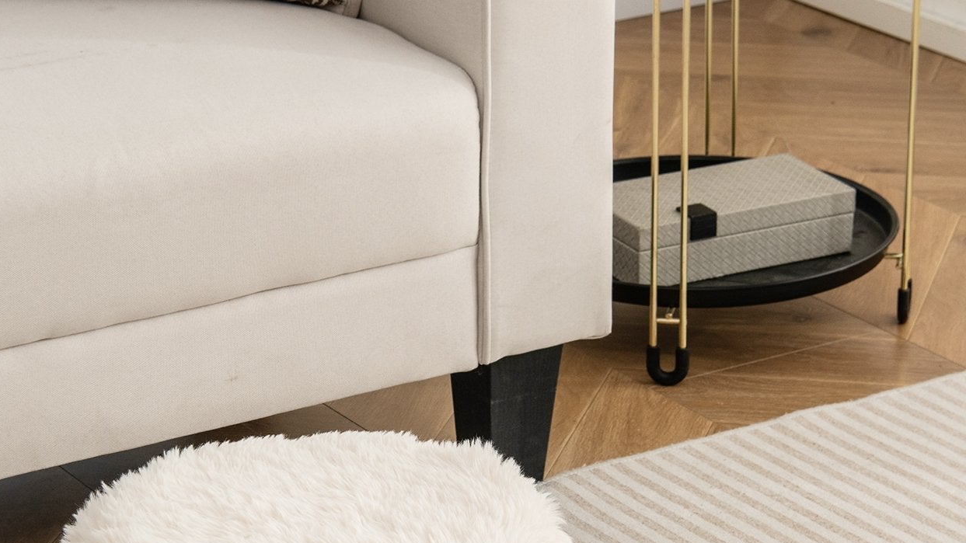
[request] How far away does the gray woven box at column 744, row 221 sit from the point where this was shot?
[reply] roughly 2.31 metres
